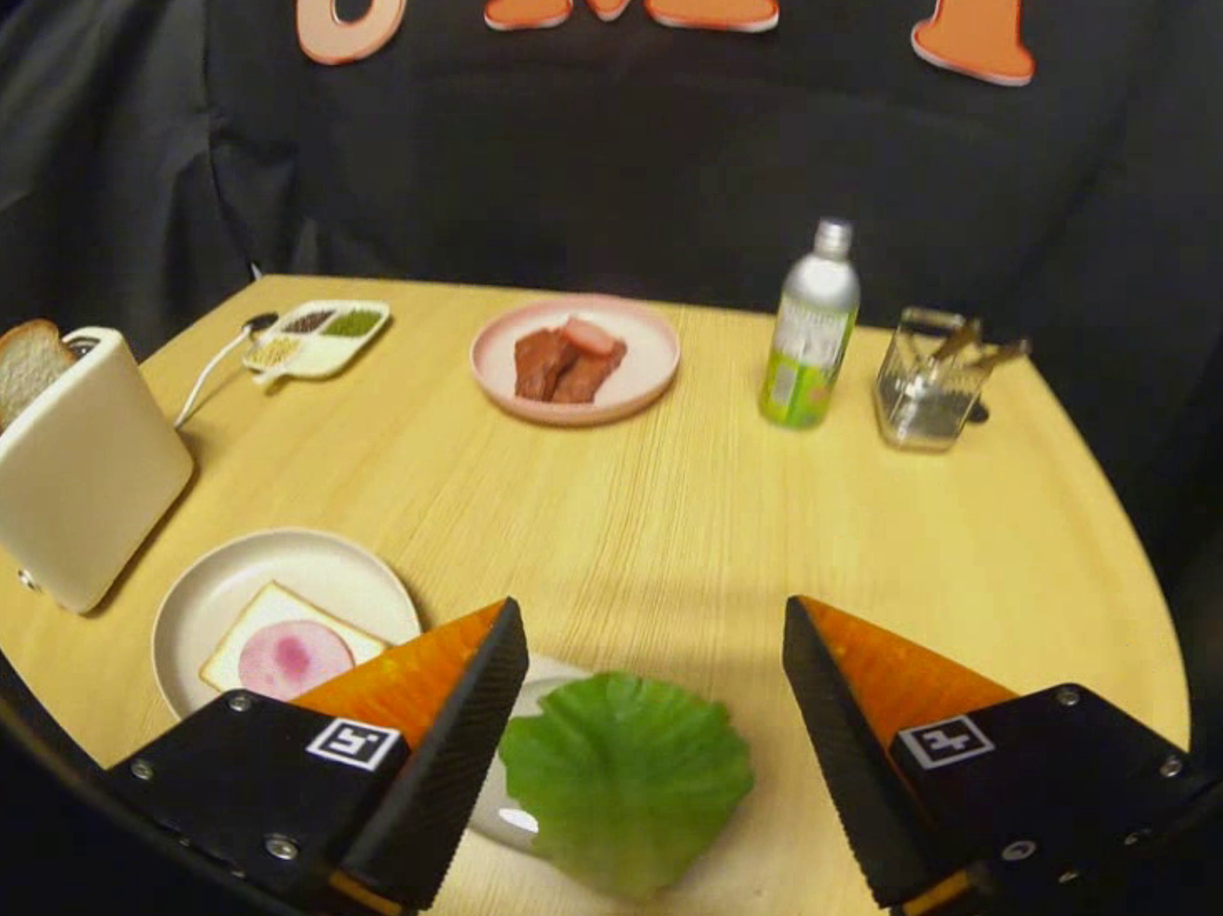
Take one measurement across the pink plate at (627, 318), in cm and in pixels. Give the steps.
Real span: about 20.5 cm
Edges: (470, 360), (677, 360)
Apparent span = 677 - 470 = 207 px
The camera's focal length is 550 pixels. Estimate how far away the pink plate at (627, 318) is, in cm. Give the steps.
Depth = focal length * real span / apparent span = 550 * 20.5 / 207 = 54.5 cm
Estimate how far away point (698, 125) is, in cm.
59.0
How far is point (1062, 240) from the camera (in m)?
0.557
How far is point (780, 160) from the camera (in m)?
0.595
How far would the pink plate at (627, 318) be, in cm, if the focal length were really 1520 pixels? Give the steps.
Depth = focal length * real span / apparent span = 1520 * 20.5 / 207 = 150.5 cm
